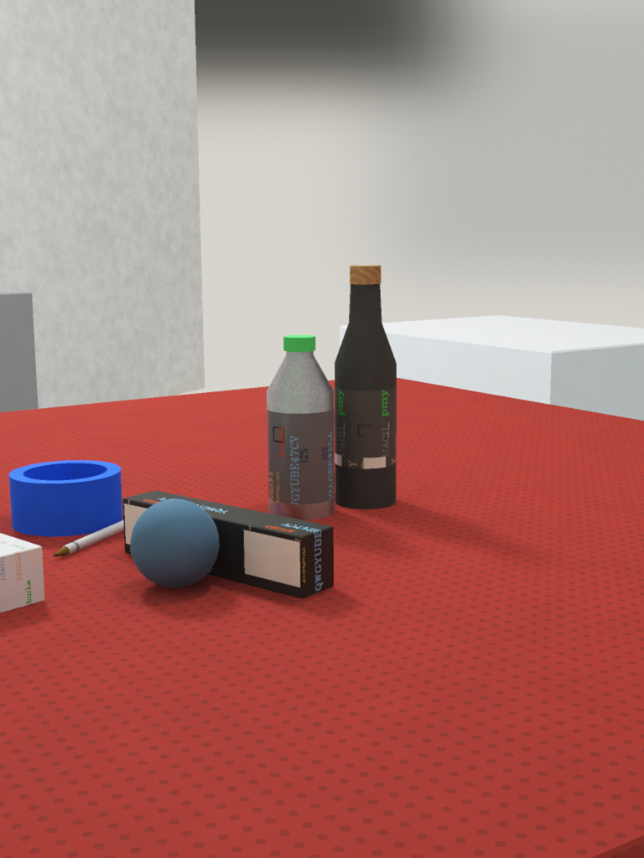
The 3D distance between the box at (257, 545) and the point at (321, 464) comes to two hundred twelve millimetres.
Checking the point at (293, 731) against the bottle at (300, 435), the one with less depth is the point at (293, 731).
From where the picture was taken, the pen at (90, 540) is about nine hundred sixty-seven millimetres away.
